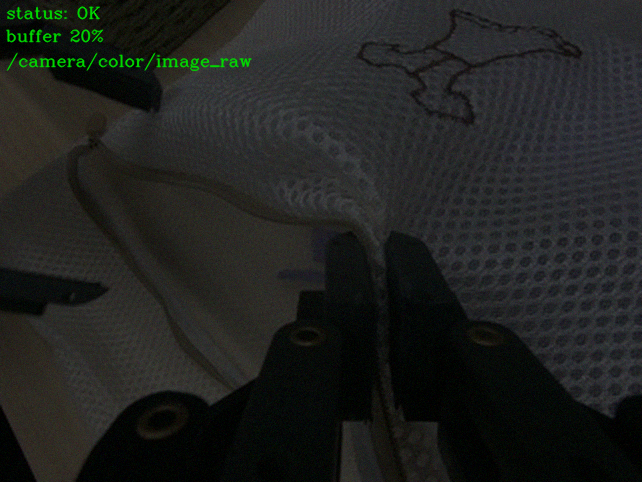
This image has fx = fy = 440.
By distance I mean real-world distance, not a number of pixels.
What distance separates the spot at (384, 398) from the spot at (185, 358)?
Around 6 in
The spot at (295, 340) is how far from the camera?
Around 3 in
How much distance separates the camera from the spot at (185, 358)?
Around 8 in
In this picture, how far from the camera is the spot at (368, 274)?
Around 4 in
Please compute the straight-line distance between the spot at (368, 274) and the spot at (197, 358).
Around 6 in
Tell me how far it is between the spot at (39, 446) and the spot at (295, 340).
Around 9 in
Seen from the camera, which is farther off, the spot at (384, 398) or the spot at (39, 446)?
The spot at (39, 446)
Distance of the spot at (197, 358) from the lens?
Around 8 in
